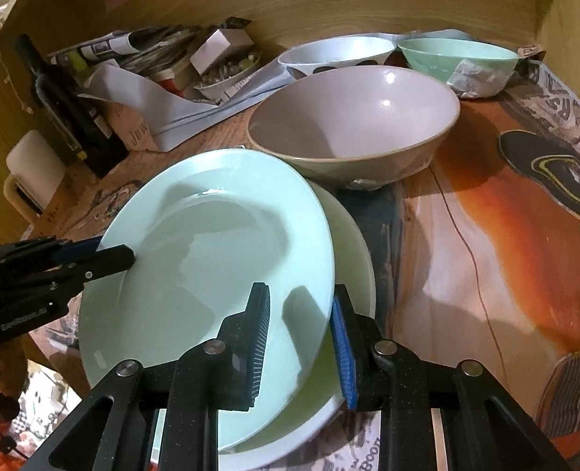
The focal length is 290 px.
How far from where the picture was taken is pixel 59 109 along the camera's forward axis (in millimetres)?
286

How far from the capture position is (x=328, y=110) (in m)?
0.25

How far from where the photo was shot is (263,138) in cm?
20.4

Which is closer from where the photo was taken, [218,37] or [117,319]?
[117,319]

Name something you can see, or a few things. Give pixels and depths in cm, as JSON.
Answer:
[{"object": "white plate", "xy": [350, 250], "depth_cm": 14.0}, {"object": "pale green plate", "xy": [210, 269], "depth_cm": 16.7}]

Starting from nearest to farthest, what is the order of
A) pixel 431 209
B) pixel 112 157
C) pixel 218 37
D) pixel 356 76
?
pixel 431 209 → pixel 356 76 → pixel 218 37 → pixel 112 157

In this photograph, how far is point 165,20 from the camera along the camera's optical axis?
361 mm

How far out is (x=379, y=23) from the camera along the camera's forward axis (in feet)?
0.99

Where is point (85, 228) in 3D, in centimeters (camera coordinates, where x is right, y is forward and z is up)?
(-26.0, 30.0, 0.6)

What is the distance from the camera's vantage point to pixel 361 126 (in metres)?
0.25

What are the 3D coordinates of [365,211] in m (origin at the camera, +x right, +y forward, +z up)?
(0.052, 0.192, 0.017)

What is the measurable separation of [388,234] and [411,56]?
20.2 centimetres

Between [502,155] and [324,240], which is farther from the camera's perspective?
[502,155]

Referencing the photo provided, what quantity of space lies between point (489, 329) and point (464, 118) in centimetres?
20.4

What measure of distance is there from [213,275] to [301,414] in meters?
0.10

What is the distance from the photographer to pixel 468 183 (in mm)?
178

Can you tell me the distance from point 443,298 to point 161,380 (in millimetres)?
134

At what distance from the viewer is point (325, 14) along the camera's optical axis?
0.31 meters
